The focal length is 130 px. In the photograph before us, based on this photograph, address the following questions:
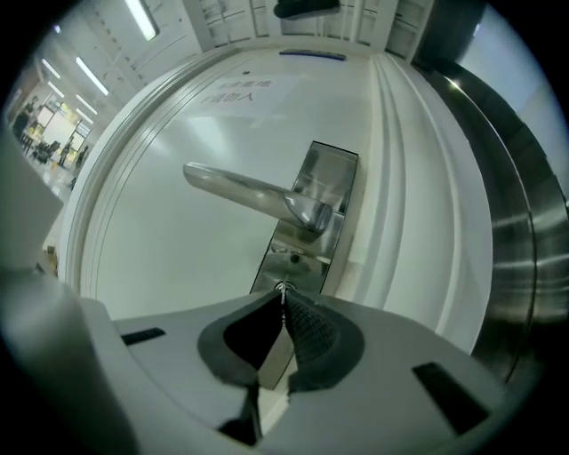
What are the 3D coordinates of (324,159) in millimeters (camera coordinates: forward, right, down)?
(164, 52, -87)

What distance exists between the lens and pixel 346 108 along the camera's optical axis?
0.200 meters

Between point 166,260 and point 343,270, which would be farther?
point 166,260

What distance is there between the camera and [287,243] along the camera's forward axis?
135 mm

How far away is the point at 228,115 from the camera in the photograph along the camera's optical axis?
0.223 metres

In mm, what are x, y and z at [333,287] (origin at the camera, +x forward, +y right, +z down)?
(120, 48, 61)

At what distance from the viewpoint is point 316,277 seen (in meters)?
0.121

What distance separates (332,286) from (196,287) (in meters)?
0.156

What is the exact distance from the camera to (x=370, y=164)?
15.5 centimetres

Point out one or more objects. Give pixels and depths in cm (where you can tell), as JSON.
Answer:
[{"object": "lock plate", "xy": [328, 173], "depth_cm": 15.7}, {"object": "white door", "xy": [179, 259], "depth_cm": 14.9}, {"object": "key", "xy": [284, 285]}, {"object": "steel lever handle", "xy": [250, 191], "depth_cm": 9.3}]

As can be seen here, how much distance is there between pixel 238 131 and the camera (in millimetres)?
201

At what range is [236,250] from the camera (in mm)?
145

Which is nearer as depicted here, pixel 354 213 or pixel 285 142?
pixel 354 213

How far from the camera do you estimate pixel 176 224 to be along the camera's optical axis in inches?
6.44

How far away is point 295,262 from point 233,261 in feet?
0.228

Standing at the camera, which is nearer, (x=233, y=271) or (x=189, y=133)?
(x=233, y=271)

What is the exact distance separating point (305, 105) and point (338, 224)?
245 millimetres

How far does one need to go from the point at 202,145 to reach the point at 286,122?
0.158 m
